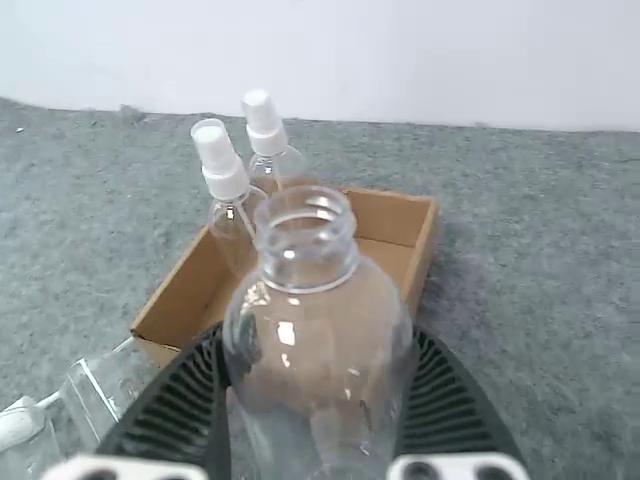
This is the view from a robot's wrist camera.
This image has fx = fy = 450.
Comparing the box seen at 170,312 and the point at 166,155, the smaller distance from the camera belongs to the box seen at 170,312.
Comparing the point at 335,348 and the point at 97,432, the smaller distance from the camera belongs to the point at 335,348.
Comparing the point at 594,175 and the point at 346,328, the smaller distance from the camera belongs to the point at 346,328.
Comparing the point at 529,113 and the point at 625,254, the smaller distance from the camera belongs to the point at 625,254.
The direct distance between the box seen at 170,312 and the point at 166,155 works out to 23.6 centimetres.
